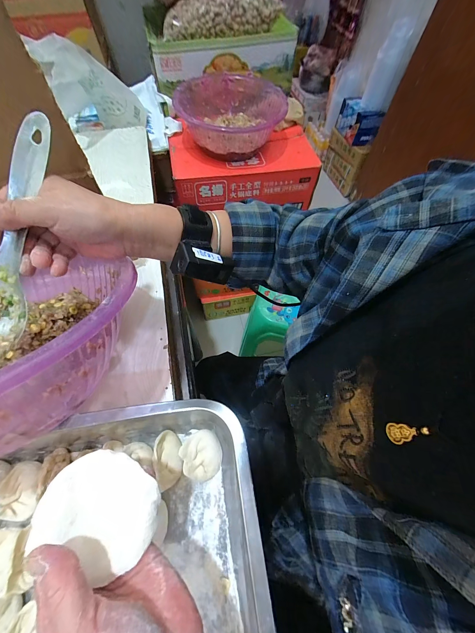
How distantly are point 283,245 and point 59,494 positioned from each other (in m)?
0.315

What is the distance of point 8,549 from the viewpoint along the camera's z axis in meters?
0.246

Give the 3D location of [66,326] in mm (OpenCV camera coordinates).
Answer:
(-216, 13, 315)

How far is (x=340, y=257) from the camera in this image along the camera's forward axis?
9.63 inches

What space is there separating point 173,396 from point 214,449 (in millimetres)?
91

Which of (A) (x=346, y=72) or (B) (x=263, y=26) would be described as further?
(A) (x=346, y=72)

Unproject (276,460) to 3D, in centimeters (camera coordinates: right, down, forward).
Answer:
(5.4, 19.8, 33.9)

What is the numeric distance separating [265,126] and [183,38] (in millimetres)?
389

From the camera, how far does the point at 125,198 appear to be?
560mm

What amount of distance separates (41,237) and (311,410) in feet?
1.036

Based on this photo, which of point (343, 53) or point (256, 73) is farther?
point (343, 53)

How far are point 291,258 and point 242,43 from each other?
0.822m

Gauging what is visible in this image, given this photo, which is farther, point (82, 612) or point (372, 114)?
point (372, 114)

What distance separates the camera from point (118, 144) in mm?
655

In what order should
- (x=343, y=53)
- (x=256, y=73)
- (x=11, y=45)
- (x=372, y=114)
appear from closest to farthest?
(x=11, y=45) → (x=256, y=73) → (x=372, y=114) → (x=343, y=53)

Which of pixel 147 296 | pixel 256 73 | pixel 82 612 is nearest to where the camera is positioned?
pixel 82 612

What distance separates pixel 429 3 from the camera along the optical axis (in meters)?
1.279

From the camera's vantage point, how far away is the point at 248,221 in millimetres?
302

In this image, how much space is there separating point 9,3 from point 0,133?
86.6 cm

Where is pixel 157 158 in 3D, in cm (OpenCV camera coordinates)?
(-24.8, -49.2, 76.6)

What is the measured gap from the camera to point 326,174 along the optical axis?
2040 millimetres

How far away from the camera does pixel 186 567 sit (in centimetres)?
25.0

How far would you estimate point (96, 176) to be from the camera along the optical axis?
22.66 inches
